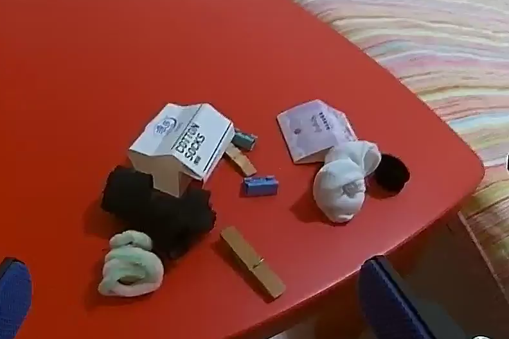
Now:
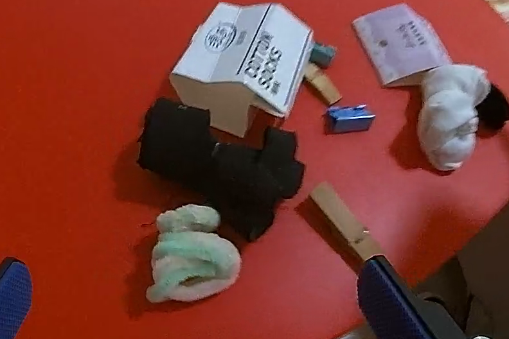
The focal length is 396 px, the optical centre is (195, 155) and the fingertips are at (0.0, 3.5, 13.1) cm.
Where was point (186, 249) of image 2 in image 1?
[124, 255]
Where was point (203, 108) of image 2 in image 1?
[147, 173]
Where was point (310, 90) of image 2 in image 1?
[232, 166]
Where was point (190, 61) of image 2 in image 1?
[142, 142]
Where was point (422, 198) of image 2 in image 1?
[315, 242]
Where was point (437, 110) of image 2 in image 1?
[325, 174]
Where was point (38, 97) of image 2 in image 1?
[34, 162]
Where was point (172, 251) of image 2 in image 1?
[115, 257]
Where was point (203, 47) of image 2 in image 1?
[152, 133]
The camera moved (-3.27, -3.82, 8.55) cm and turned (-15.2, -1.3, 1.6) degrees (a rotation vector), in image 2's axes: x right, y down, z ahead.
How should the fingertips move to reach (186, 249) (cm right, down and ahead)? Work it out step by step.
Same point in image 1: (124, 255)
Lens distortion: small
With the camera's turn undone = (124, 255) rotated by (15.2, 1.3, -1.6) degrees = (137, 149)
Disparity in y = 149 - 249 = -100 px
Pixels from centre = 149 - 155 = -6 px
Depth = (focal length * move down - pixels from centre * move ahead) / disparity = (396 * (-3.82) - (-6) * 8.55) / (-100) = (-1512.72 - (-51.3)) / (-100) = -1461.42 / (-100) = 14.6 cm
Right of the camera = (x - centre x) * depth / focal length = (186 - 195) * 14.6 / 396 = -0.3 cm
Down from the camera = (y - centre y) * depth / focal length = (249 - 155) * 14.6 / 396 = 3.5 cm
Offset = (right, down, depth) - fingertips = (-0.3, 3.5, 14.6) - (0.0, 3.5, 13.1) = (-0.3, 0.0, 1.5) cm
Between the fingers? maybe
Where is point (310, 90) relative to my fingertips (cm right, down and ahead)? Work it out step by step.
Same point in image 1: (232, 166)
Lens distortion: small
With the camera's turn undone = (232, 166) rotated by (15.2, 1.3, -1.6) degrees = (241, 58)
Disparity in x = 241 - 310 = -69 px
Pixels from centre = 241 - 195 = 46 px
Depth = (focal length * move right - pixels from centre * move ahead) / disparity = (396 * (-3.27) - 46 * 8.55) / (-69) = (-1294.92 - 393.3) / (-69) = -1688.22 / (-69) = 24.5 cm
Right of the camera ≈ 7.5 cm
Down from the camera ≈ -4.1 cm
Offset = (right, down, depth) - fingertips = (7.5, -4.1, 24.5) - (0.0, 3.5, 13.1) = (7.5, -7.6, 11.4) cm
Between the fingers? no
